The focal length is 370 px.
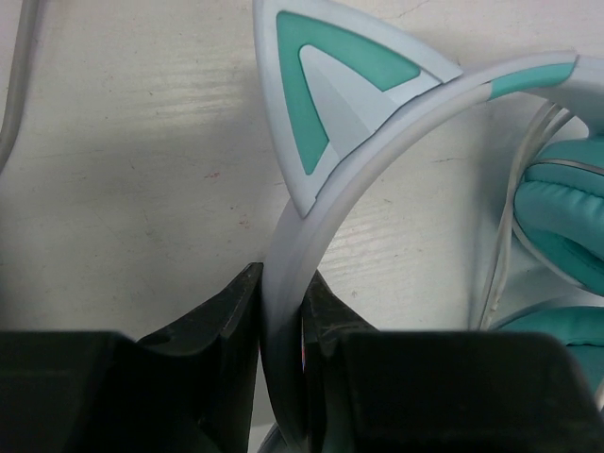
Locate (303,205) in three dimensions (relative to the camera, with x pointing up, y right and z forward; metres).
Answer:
(0.006, 0.002, 0.083)

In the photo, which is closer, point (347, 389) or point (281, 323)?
point (347, 389)

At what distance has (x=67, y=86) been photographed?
0.13 meters

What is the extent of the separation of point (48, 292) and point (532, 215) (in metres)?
0.18

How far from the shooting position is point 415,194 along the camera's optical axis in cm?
15.9

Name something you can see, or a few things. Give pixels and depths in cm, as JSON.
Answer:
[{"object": "pointed cat ear", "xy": [329, 84], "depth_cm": 7.4}, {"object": "headband", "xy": [316, 212], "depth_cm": 8.3}]

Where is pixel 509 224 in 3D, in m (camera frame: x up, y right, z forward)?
(0.003, 0.096, 0.164)

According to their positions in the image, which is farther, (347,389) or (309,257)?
(309,257)

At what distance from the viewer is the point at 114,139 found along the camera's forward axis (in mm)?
132

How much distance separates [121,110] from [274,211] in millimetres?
66

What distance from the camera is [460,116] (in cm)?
15.4

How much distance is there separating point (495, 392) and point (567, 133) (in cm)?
17.2

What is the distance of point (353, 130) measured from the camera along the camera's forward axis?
77 millimetres

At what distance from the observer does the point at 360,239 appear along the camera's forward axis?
0.16 meters

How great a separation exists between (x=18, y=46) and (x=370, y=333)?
0.15 metres

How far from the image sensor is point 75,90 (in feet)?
0.42

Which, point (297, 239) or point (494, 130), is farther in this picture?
point (494, 130)

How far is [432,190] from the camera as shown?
159 mm
